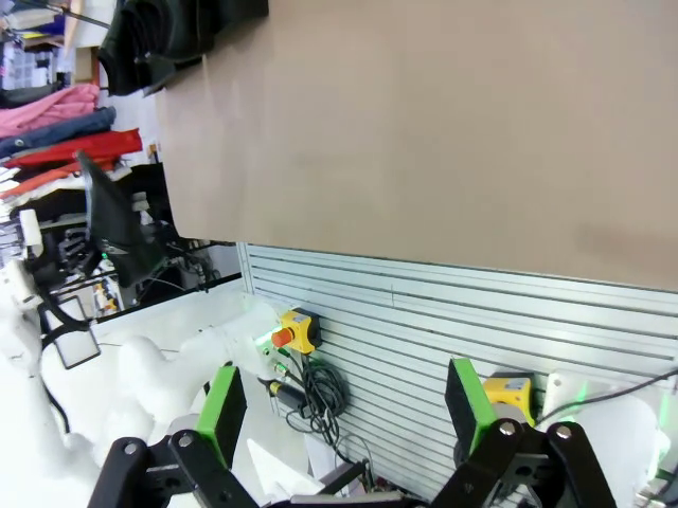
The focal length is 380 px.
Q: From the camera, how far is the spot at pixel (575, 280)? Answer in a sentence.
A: The spot at pixel (575, 280) sits about 43.4 centimeters away.
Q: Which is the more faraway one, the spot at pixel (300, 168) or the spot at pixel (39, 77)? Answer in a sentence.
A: The spot at pixel (39, 77) is further.
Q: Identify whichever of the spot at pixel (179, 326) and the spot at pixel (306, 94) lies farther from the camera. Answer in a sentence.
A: The spot at pixel (179, 326) is farther.
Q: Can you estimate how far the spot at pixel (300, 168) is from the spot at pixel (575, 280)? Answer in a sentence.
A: They're about 41.5 centimeters apart.
